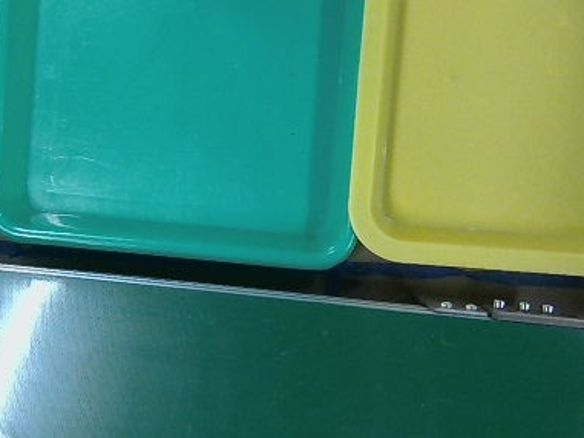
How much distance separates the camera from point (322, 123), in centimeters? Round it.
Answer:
49
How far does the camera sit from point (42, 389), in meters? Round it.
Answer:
0.43
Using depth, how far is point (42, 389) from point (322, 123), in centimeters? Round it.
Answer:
25
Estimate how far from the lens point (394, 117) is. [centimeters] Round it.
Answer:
49
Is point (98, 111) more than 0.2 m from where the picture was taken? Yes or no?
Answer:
Yes
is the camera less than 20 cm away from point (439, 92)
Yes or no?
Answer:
No
